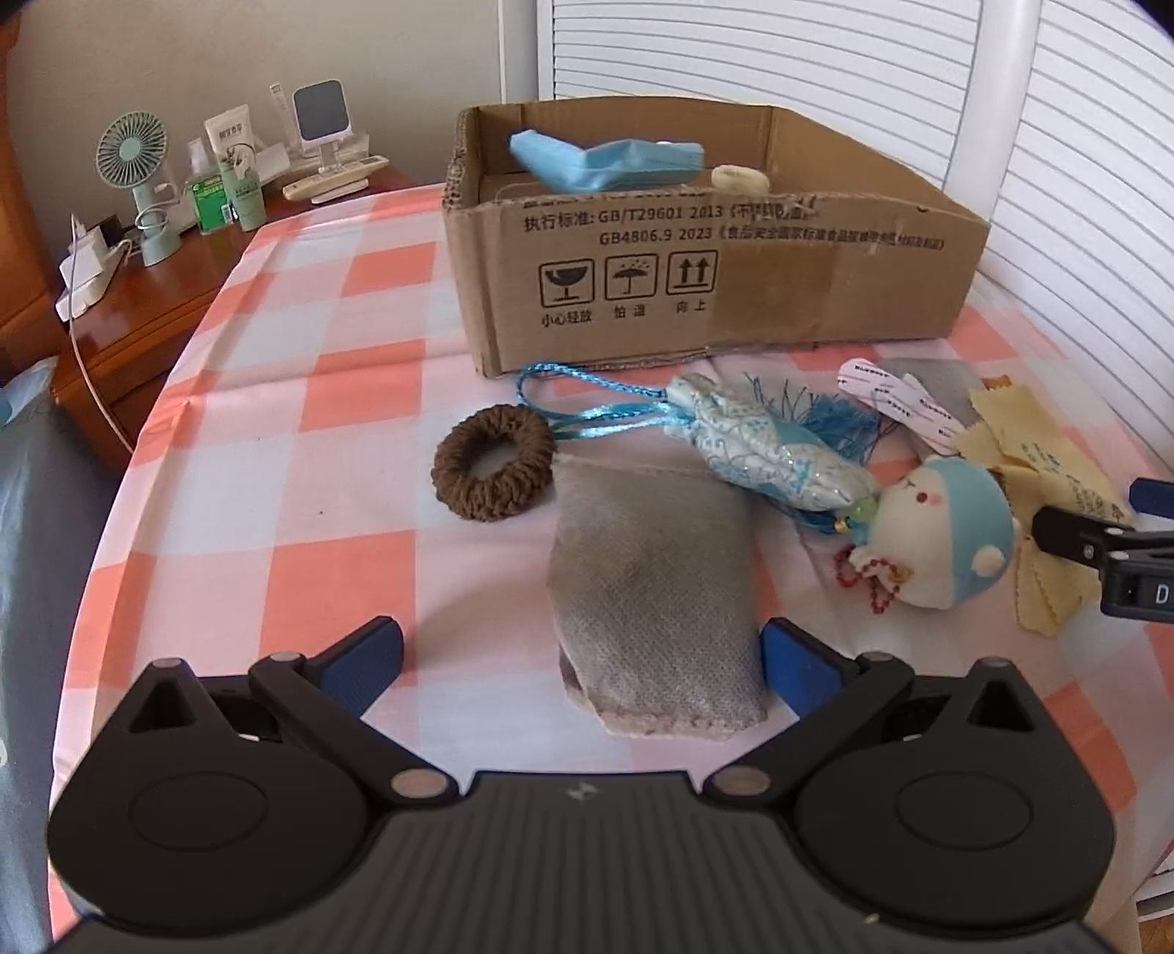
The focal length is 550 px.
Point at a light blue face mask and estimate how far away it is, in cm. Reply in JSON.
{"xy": [602, 161], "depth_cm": 22.7}
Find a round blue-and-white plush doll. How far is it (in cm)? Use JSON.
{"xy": [947, 536], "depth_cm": 12.7}
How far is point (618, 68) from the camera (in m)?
0.64
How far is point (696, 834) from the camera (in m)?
0.05
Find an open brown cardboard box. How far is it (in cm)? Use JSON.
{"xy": [732, 273], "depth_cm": 20.0}
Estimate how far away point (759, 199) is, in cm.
17.5
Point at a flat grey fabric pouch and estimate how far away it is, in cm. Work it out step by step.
Location: (653, 579)
Edges: (550, 599), (756, 581)
Apparent span = sqrt((756 - 550)^2 + (599 - 581)^2) = 207 px
True span: about 5.9 cm
Depth = focal length * true span / apparent span = 550 * 5.9 / 207 = 15.7 cm
